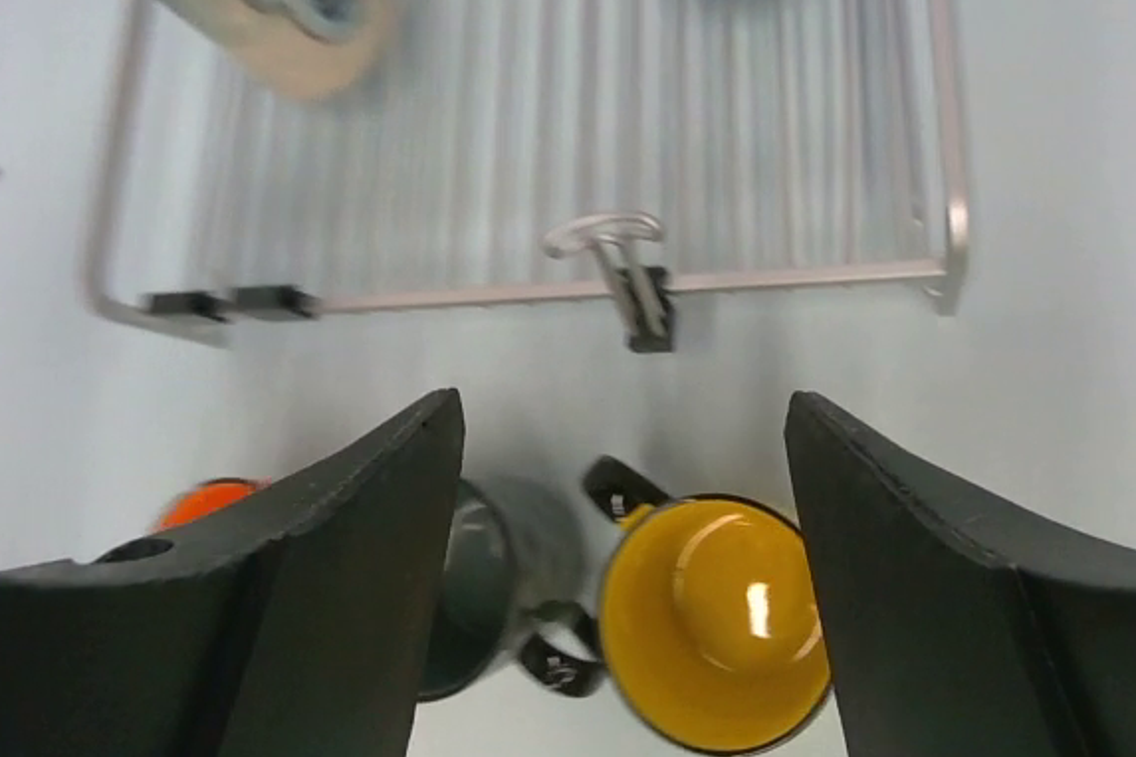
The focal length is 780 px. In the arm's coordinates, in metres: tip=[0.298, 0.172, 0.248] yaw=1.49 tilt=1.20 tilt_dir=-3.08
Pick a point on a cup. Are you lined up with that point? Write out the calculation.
Cup: at (710, 629)
Going straight down, the gripper lands at: (799, 489)
Error right in the picture ≈ -0.040 m
Error up in the picture ≈ -0.059 m
Picture right, in the arm's axes = (cos(yaw), sin(yaw)) = (cos(1.49), sin(1.49)) = (0.081, 0.997)
Picture up, in the arm's axes = (-sin(yaw), cos(yaw)) = (-0.997, 0.081)
Move = error right * picture right + error up * picture up = -0.040 * (0.081, 0.997) + (-0.059) * (-0.997, 0.081) = (0.056, -0.045) m
New position = tip + move = (0.298, 0.172) + (0.056, -0.045) = (0.354, 0.127) m
Length of the move = sqrt(0.056^2 + (-0.045)^2) = 0.072 m
Lined up (within 0.02 m)? 0.072 >= 0.02, so no
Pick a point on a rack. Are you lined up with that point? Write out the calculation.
Rack: at (573, 108)
Going straight down, the gripper lands at: (799, 489)
Error right in the picture ≈ -0.107 m
Error up in the picture ≈ 0.210 m
Picture right, in the arm's axes = (cos(yaw), sin(yaw)) = (cos(1.49), sin(1.49)) = (0.081, 0.997)
Picture up, in the arm's axes = (-sin(yaw), cos(yaw)) = (-0.997, 0.081)
Move = error right * picture right + error up * picture up = -0.107 * (0.081, 0.997) + 0.210 * (-0.997, 0.081) = (-0.218, -0.090) m
New position = tip + move = (0.298, 0.172) + (-0.218, -0.090) = (0.080, 0.082) m
Length of the move = sqrt((-0.218)^2 + (-0.090)^2) = 0.236 m
Lined up (within 0.02 m)? 0.236 >= 0.02, so no
